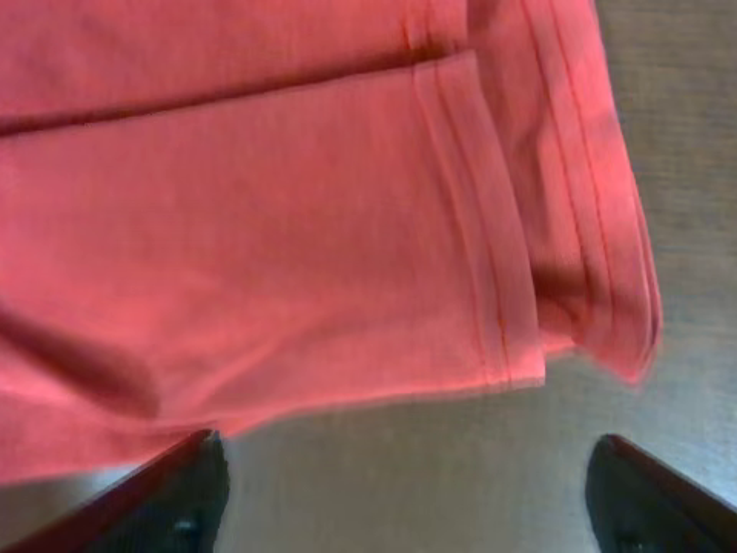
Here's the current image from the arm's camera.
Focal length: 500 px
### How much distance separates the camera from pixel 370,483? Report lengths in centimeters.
The camera is 15.4 centimeters from pixel 370,483.

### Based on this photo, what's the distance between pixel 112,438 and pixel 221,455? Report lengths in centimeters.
Around 10.0 centimeters.

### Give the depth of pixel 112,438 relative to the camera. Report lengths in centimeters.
Approximately 17.4 centimeters.

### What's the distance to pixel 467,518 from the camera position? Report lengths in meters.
Roughly 0.146 meters from the viewpoint.

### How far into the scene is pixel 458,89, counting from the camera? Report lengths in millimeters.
Estimated at 128 millimeters.

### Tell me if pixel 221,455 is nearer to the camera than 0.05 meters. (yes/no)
no

